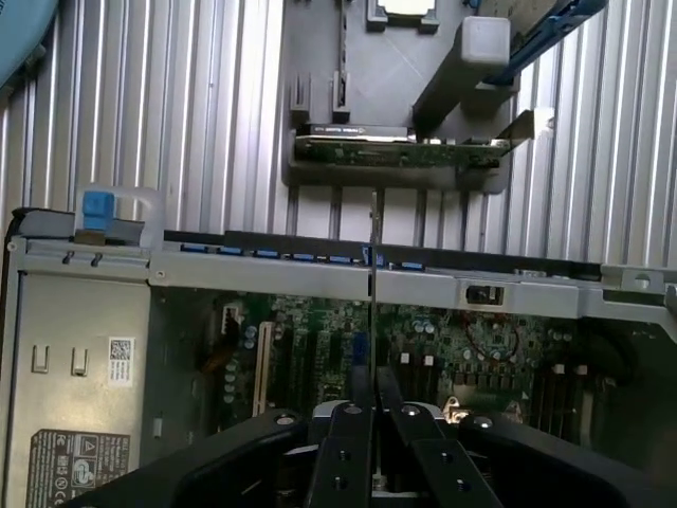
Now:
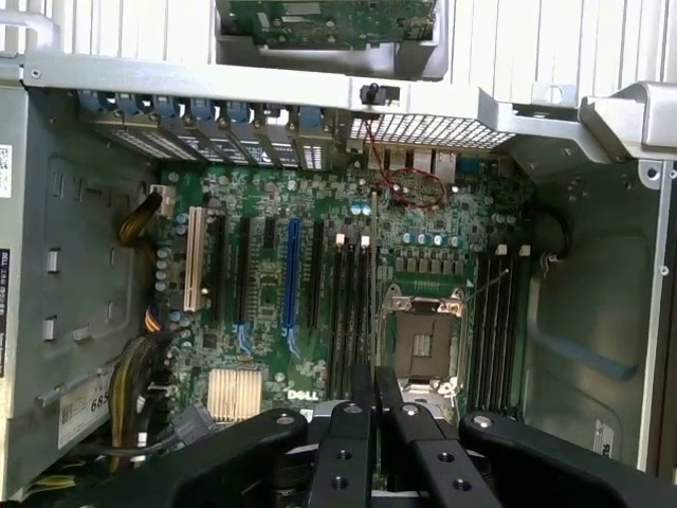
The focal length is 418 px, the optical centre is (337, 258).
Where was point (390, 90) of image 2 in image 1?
[494, 289]
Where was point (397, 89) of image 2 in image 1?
[501, 289]
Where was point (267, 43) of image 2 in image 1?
[335, 162]
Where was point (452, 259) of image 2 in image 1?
[509, 373]
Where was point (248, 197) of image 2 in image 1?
[313, 311]
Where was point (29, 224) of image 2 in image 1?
[145, 406]
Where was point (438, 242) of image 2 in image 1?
[496, 357]
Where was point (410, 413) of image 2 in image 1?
on the gripper
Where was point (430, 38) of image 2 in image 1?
[496, 166]
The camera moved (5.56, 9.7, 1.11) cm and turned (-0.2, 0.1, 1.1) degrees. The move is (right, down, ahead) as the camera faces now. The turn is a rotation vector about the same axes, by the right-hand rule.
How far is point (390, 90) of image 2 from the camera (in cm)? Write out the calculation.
Match in image 1: (494, 289)
Lens distortion: small
With the camera's turn undone = (494, 289) rotated by (0.2, -0.1, -1.1) degrees = (494, 285)
Parallax in y = 285 - 90 = 195 px
Pixels from centre = 285 - 258 = 27 px
Depth = (focal length × move down - pixels from centre × move ahead) / parallax = (418 × 9.7 - 27 × 1.11) / 195 = (4054.6 - 29.97) / 195 = 4024.63 / 195 = 20.6 cm
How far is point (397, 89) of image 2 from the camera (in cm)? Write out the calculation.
Match in image 1: (501, 289)
Lens distortion: small
With the camera's turn undone = (501, 289) rotated by (0.2, -0.1, -1.1) degrees = (501, 284)
Parallax in y = 284 - 89 = 195 px
Pixels from centre = 284 - 258 = 26 px
Depth = (focal length × move down - pixels from centre × move ahead) / parallax = (418 × 9.7 - 26 × 1.11) / 195 = (4054.6 - 28.86) / 195 = 4025.74 / 195 = 20.6 cm
